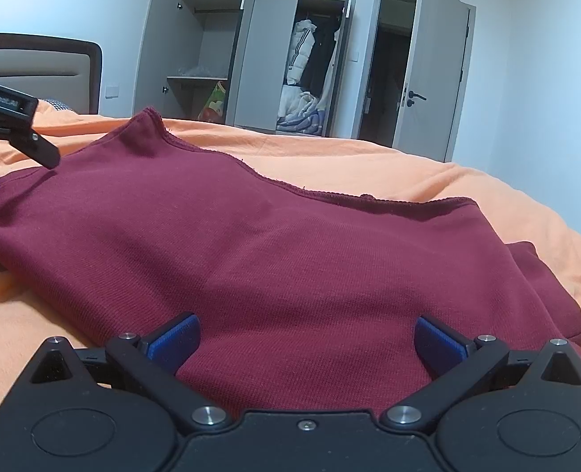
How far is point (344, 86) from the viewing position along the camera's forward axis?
2.534 metres

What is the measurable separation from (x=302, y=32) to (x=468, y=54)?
4.838 ft

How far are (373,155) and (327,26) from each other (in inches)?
100.61

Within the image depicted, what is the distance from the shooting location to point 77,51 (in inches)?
61.78

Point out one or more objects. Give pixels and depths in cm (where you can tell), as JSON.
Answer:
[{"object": "open door", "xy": [437, 76], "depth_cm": 206.4}, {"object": "orange bedsheet", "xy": [14, 334]}, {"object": "open grey wardrobe", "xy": [268, 45], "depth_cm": 253.4}]

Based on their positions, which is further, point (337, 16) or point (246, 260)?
point (337, 16)

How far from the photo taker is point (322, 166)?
0.506m

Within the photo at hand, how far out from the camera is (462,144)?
2435 mm

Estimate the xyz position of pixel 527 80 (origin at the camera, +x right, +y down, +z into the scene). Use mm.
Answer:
(1704, -1137, 1724)

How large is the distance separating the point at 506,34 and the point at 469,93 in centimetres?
71.5

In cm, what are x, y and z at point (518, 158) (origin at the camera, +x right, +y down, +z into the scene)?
(161.0, -56.0, 188.4)

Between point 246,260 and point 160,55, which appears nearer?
point 246,260

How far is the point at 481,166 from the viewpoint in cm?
243.3

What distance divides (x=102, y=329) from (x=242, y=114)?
114.96 inches

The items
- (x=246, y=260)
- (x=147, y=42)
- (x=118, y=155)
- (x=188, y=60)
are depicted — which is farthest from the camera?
(x=188, y=60)

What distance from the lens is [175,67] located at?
9.486 feet

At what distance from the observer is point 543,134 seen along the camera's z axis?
5.109ft

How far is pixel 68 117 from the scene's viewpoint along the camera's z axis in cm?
70.5
